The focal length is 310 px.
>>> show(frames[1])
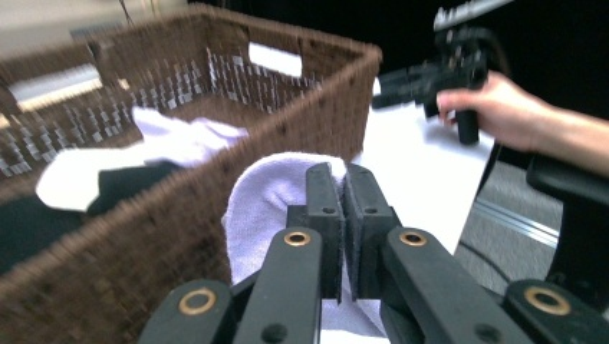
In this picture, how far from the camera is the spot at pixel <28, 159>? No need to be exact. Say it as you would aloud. Thirty-one centimetres
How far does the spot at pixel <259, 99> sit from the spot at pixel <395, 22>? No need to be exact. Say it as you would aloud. Ninety-six centimetres
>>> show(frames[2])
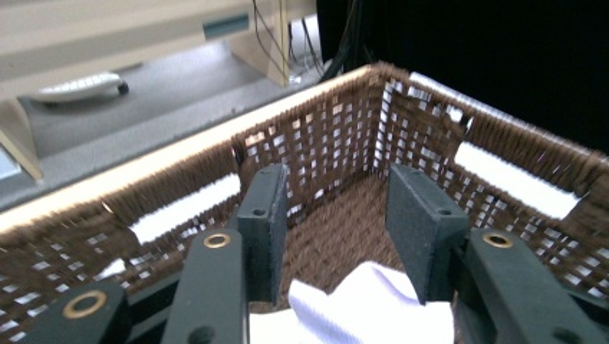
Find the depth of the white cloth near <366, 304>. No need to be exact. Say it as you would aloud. Twenty-two centimetres
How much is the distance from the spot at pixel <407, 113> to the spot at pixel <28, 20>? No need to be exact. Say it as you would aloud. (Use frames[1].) One hundred forty-five centimetres
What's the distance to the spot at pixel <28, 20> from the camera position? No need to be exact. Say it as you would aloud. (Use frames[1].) One hundred fifteen centimetres
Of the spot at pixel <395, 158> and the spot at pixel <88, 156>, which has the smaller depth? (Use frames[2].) The spot at pixel <395, 158>
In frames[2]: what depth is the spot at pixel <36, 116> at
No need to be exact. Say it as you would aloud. One hundred fifty-two centimetres
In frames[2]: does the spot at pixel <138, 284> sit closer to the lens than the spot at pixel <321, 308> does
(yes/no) No
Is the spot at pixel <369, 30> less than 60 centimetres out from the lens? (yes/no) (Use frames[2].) No
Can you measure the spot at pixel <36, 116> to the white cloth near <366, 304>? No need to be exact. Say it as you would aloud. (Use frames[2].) One hundred ninety-two centimetres
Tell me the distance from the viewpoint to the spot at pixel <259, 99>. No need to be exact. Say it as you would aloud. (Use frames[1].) Forty-three centimetres
